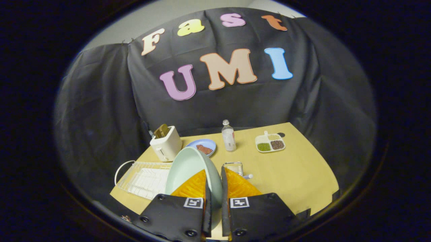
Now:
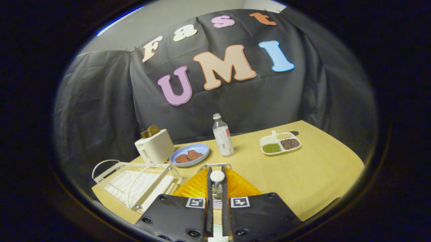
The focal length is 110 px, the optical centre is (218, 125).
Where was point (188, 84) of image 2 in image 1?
[192, 83]
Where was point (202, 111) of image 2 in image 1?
[205, 107]
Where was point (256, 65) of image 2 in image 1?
[258, 70]
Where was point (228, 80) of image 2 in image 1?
[231, 82]
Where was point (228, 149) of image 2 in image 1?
[233, 147]
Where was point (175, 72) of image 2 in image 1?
[179, 70]
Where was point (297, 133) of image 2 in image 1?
[284, 135]
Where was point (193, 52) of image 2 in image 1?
[198, 50]
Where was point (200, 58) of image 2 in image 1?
[206, 59]
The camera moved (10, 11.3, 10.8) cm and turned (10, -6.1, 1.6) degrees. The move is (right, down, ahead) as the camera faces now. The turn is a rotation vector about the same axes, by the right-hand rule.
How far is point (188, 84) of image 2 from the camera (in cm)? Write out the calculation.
Same point in image 1: (192, 83)
Lens distortion: too large to triangulate
Estimated depth: about 74.5 cm
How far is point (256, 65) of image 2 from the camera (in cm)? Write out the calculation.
Same point in image 1: (258, 70)
Lens distortion: too large to triangulate
Estimated depth: about 58.5 cm
